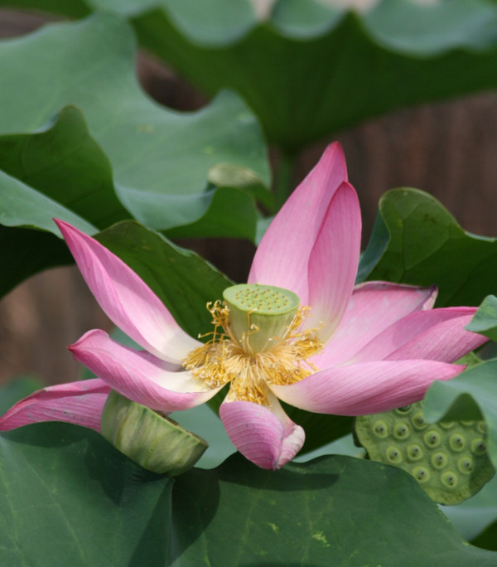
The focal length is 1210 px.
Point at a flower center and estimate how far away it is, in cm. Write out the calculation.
Pixel: (256, 342)
Edges: (198, 379), (309, 309)
Apparent size = √((309 − 198)² + (379 − 309)²) = 131 px
Actual size ≈ 7.7 cm
Depth = focal length × actual size / apparent size = 1210 × 7.7 / 131 = 71.1 cm
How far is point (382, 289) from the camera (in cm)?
73.0
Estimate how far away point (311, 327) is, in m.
0.732
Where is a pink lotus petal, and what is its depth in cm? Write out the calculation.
Pixel: (365, 386)
Edges: (279, 398), (463, 368)
Apparent size = √((463 − 279)² + (398 − 368)²) = 186 px
Actual size ≈ 9.7 cm
Depth = focal length × actual size / apparent size = 1210 × 9.7 / 186 = 63.1 cm
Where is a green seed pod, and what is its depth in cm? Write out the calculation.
Pixel: (429, 450)
Edges: (356, 420), (490, 477)
Apparent size = √((490 − 356)² + (477 − 420)²) = 146 px
Actual size ≈ 8.6 cm
Depth = focal length × actual size / apparent size = 1210 × 8.6 / 146 = 71.3 cm
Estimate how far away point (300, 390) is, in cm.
65.8
